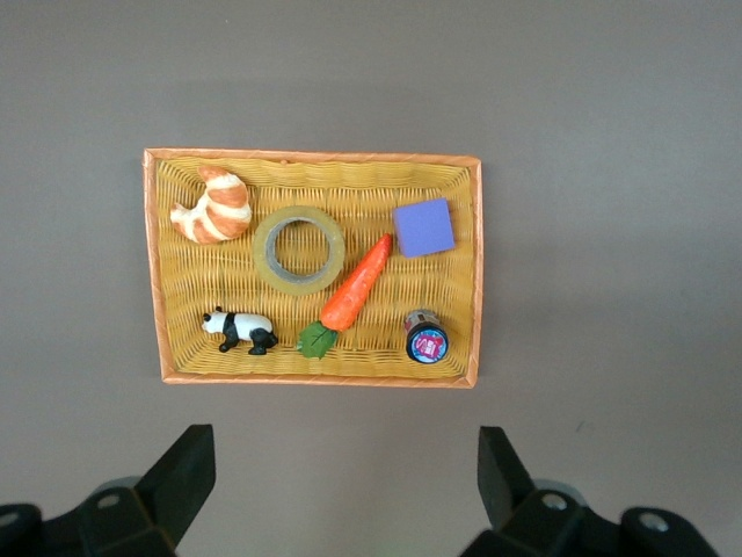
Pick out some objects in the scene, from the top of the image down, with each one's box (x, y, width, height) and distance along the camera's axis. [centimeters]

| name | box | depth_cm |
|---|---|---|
| yellow wicker basket | [143, 147, 340, 241] | 58.7 |
| toy croissant | [170, 166, 82, 79] | 53.7 |
| blue block | [393, 198, 61, 60] | 53.1 |
| tape roll | [253, 205, 92, 91] | 54.8 |
| orange toy carrot | [297, 233, 95, 126] | 57.2 |
| panda figurine | [202, 306, 76, 49] | 57.8 |

